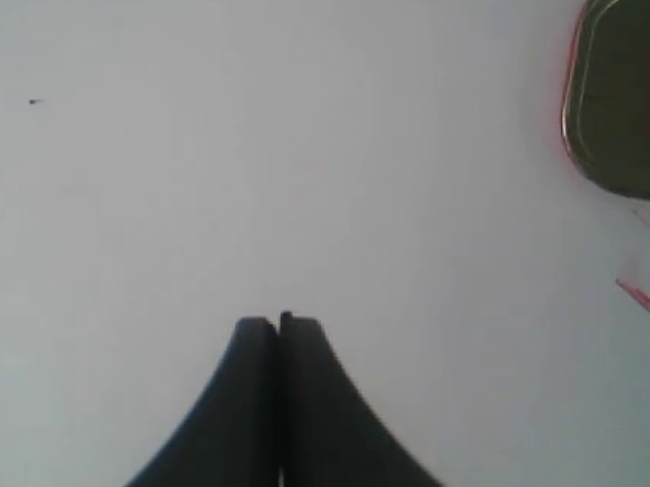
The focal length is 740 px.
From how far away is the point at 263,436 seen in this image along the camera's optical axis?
86 mm

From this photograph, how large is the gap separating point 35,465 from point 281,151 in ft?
0.49

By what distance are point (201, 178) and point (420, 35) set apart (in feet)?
0.31

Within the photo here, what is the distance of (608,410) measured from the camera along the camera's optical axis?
288 millimetres

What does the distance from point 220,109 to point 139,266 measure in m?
0.07

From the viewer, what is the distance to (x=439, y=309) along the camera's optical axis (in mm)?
280

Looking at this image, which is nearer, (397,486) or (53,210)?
(397,486)

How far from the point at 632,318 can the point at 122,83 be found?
8.05 inches

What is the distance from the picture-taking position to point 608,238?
28.3 cm

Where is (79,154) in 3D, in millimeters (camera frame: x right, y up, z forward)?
(-90, 32, 265)

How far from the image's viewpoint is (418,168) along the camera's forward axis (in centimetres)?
27.3

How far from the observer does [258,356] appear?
10.2 centimetres

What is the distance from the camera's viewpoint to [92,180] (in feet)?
0.87

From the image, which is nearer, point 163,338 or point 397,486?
point 397,486

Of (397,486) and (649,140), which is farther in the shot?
(649,140)

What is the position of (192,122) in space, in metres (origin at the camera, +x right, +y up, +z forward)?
(-0.048, 0.044, 0.265)

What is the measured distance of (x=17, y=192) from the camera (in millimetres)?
266

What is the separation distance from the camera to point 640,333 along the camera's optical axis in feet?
0.94

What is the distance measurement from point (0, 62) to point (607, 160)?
22.3cm

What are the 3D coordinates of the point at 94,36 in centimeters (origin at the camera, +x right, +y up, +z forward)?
(-8.4, 7.5, 26.0)

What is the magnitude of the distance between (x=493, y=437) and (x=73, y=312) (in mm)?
160
